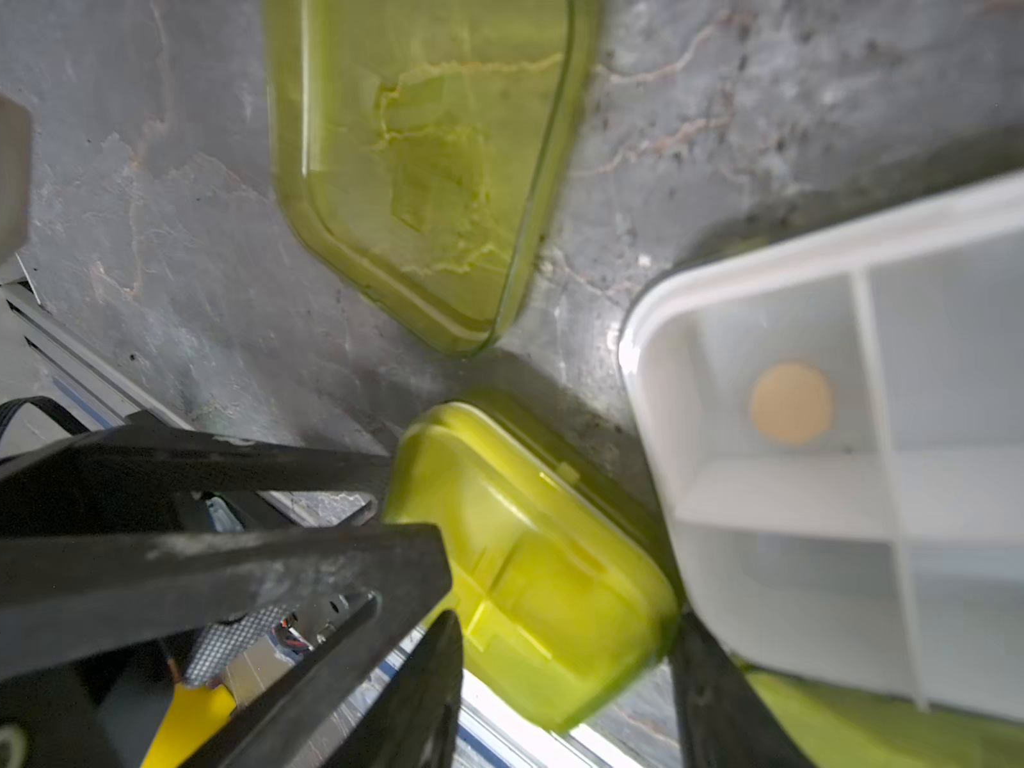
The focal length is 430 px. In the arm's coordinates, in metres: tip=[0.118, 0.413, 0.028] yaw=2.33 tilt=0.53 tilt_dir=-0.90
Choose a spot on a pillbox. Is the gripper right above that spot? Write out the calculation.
Pillbox: at (532, 552)
Spot straight below the gripper: (574, 630)
Gap right in the picture ≈ -0.010 m
Gap up in the picture ≈ 0.017 m
Picture right, in the arm's axes = (cos(yaw), sin(yaw)) = (cos(2.33), sin(2.33)) = (-0.688, 0.725)
Picture up, in the arm's axes = (-sin(yaw), cos(yaw)) = (-0.725, -0.688)
Move = gap right · picture right + gap up · picture up = -0.010 · (-0.688, 0.725) + 0.017 · (-0.725, -0.688) = (-0.005, -0.019) m
New position = tip + move = (0.118, 0.413) + (-0.005, -0.019) = (0.113, 0.394) m
Distance to move = √((-0.005)² + (-0.019)²) = 0.01965 m
Lined up (within 0.02 m)? 0.01965 < 0.02, so yes
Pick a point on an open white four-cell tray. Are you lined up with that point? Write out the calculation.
Open white four-cell tray: at (912, 466)
Spot straight below the gripper: (574, 630)
Gap right in the picture ≈ 0.050 m
Gap up in the picture ≈ 0.048 m
Picture right, in the arm's axes = (cos(yaw), sin(yaw)) = (cos(2.33), sin(2.33)) = (-0.688, 0.725)
Picture up, in the arm's axes = (-sin(yaw), cos(yaw)) = (-0.725, -0.688)
Move = gap right · picture right + gap up · picture up = 0.050 · (-0.688, 0.725) + 0.048 · (-0.725, -0.688) = (-0.069, 0.003) m
New position = tip + move = (0.118, 0.413) + (-0.069, 0.003) = (0.049, 0.416) m
Distance to move = √((-0.069)² + 0.003²) = 0.069 m
Lined up (within 0.02 m)? 0.069 ≥ 0.02, so no
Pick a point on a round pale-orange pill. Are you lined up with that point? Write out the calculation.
Round pale-orange pill: at (792, 402)
Spot straight below the gripper: (574, 630)
Gap right in the picture ≈ 0.032 m
Gap up in the picture ≈ 0.054 m
Picture right, in the arm's axes = (cos(yaw), sin(yaw)) = (cos(2.33), sin(2.33)) = (-0.688, 0.725)
Picture up, in the arm's axes = (-sin(yaw), cos(yaw)) = (-0.725, -0.688)
Move = gap right · picture right + gap up · picture up = 0.032 · (-0.688, 0.725) + 0.054 · (-0.725, -0.688) = (-0.061, -0.014) m
New position = tip + move = (0.118, 0.413) + (-0.061, -0.014) = (0.057, 0.399) m
Distance to move = √((-0.061)² + (-0.014)²) = 0.063 m
Lined up (within 0.02 m)? 0.063 ≥ 0.02, so no
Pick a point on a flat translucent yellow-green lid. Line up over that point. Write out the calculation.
Flat translucent yellow-green lid: at (419, 167)
Spot straight below the gripper: (574, 630)
Gap right in the picture ≈ -0.048 m
Gap up in the picture ≈ 0.087 m
Picture right, in the arm's axes = (cos(yaw), sin(yaw)) = (cos(2.33), sin(2.33)) = (-0.688, 0.725)
Picture up, in the arm's axes = (-sin(yaw), cos(yaw)) = (-0.725, -0.688)
Move = gap right · picture right + gap up · picture up = -0.048 · (-0.688, 0.725) + 0.087 · (-0.725, -0.688) = (-0.030, -0.095) m
New position = tip + move = (0.118, 0.413) + (-0.030, -0.095) = (0.088, 0.318) m
Distance to move = √((-0.030)² + (-0.095)²) = 0.100 m
Already lined up (within 0.02 m)? 0.100 ≥ 0.02, so no
